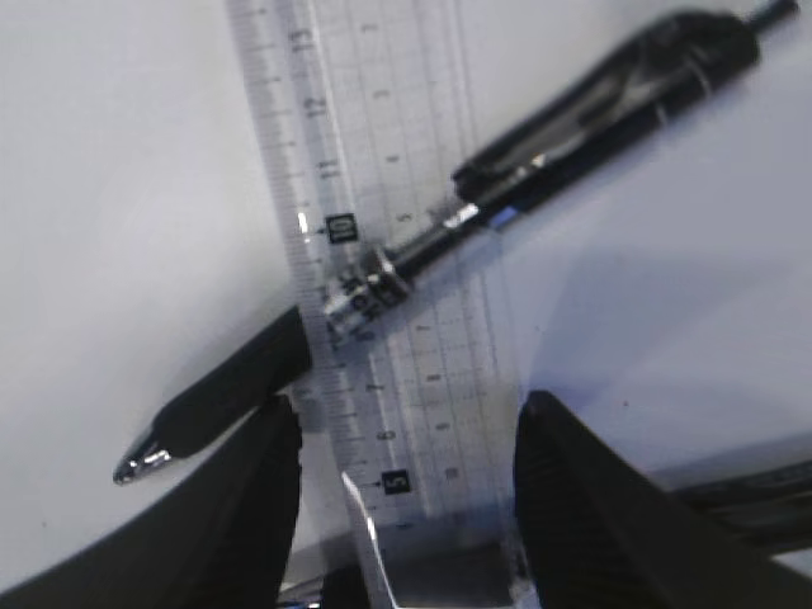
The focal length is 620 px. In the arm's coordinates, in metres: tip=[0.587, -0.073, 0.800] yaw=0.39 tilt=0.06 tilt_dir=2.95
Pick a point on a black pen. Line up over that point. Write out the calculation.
Black pen: pixel (419, 254)
Where the gripper would land: (402, 411)
Offset right in the image ≈ 0.003 m
Offset up in the image ≈ 0.032 m
Image right, in the arm's axes = (cos(yaw), sin(yaw)) = (cos(0.39), sin(0.39)) = (0.925, 0.380)
Image up, in the arm's axes = (-sin(yaw), cos(yaw)) = (-0.380, 0.925)
Move = offset right × image right + offset up × image up = 0.003 × (0.925, 0.380) + 0.032 × (-0.380, 0.925) = (-0.009, 0.031) m
Target = tip + move = (0.587, -0.073) + (-0.009, 0.031) = (0.578, -0.042) m
Length of the move = √((-0.009)² + 0.031²) = 0.032 m
Lined up already (within 0.02 m)? 0.032 ≥ 0.02, so no
